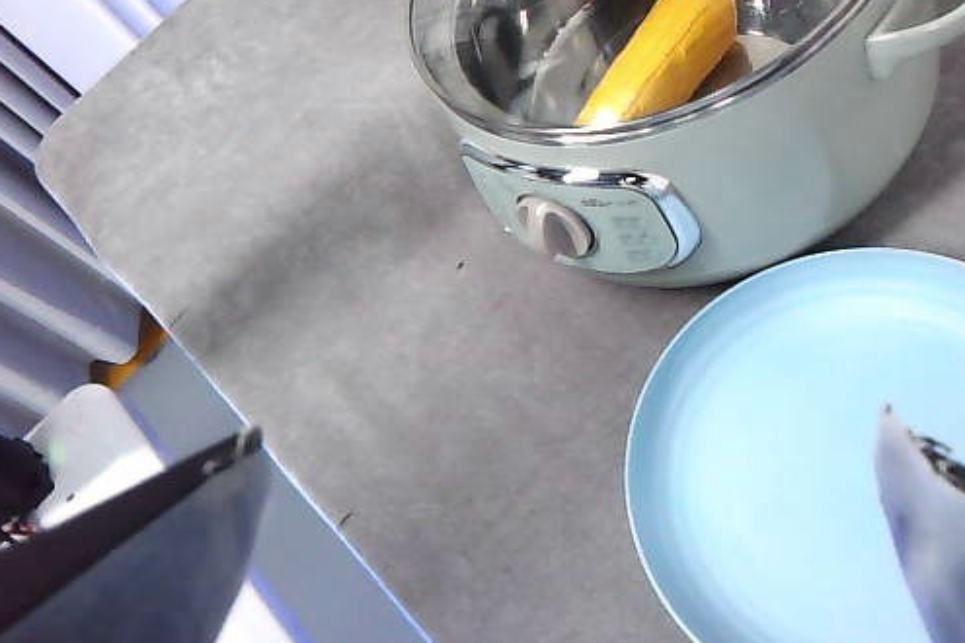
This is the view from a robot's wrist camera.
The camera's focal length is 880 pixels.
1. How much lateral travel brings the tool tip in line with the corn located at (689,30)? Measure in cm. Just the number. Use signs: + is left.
-5.6
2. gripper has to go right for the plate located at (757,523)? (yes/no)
yes
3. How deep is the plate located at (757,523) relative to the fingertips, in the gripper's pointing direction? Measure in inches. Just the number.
8.0
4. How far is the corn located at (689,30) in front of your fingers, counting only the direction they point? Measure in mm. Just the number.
346
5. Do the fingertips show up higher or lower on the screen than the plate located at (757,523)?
higher
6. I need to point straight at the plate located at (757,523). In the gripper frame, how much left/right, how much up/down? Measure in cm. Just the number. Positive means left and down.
[-7.7, 16.3]
